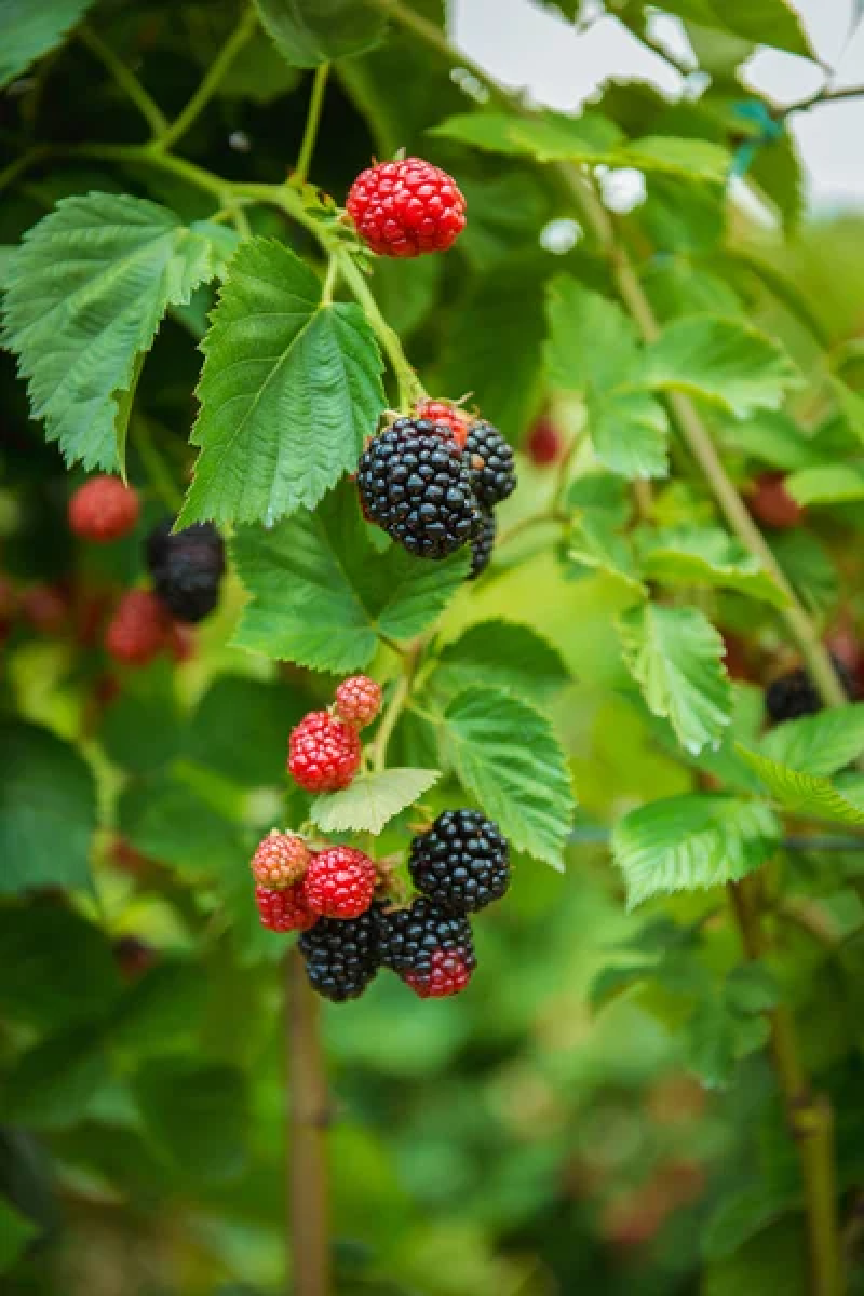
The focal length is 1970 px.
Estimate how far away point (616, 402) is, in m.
0.479
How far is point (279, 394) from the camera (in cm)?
39.8
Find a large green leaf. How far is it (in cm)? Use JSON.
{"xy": [279, 392], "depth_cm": 39.8}
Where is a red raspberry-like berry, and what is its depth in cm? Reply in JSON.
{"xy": [407, 208], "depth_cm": 38.5}
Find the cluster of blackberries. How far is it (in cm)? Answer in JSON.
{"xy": [370, 921], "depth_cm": 40.3}
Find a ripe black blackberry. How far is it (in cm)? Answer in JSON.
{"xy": [420, 489], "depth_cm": 37.0}
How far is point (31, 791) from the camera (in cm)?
53.5
